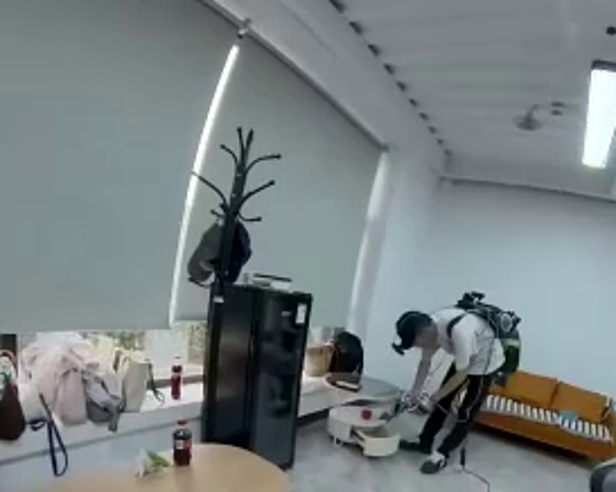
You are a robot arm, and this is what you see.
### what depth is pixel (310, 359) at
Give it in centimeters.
From the lens, pixel (310, 359) is about 264.4 cm away.

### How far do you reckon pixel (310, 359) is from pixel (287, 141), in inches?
distance from pixel (310, 359) to pixel (287, 141) is roughly 63.8 in

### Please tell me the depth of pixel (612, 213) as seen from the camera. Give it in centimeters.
The z-distance from the camera to pixel (612, 213) is 272.6 cm.

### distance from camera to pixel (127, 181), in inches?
Pixel (127, 181) lies at roughly 70.7 in from the camera.

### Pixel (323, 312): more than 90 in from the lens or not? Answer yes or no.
yes

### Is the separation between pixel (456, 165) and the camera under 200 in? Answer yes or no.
yes

